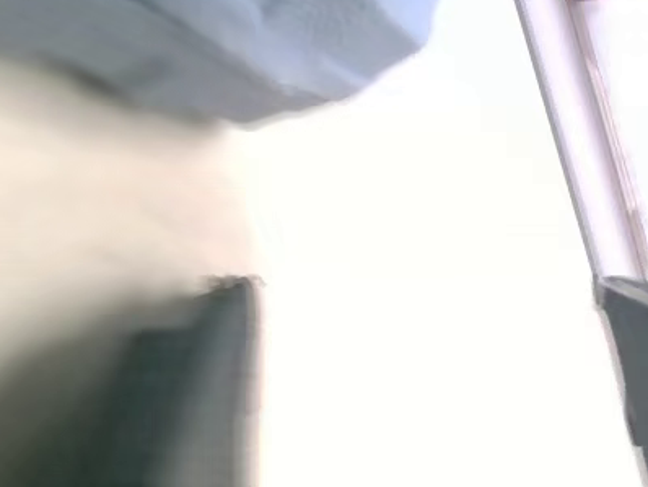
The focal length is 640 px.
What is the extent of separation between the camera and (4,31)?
7.8 centimetres

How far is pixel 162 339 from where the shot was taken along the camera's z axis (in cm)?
7.7

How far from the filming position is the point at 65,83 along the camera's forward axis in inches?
3.50

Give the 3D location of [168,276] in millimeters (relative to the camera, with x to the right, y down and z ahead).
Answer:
(-23, 5, 97)

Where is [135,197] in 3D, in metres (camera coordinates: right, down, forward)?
(-0.027, -0.006, 0.095)

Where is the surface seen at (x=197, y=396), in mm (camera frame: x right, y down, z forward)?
(-13, 16, 67)

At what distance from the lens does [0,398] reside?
71 mm

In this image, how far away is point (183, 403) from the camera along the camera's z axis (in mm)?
65

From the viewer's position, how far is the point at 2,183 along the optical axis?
0.259ft

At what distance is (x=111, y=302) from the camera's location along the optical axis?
0.086 m

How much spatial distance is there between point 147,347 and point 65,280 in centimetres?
1.5

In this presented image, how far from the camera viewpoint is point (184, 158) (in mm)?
105

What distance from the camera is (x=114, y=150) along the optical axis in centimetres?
9.3
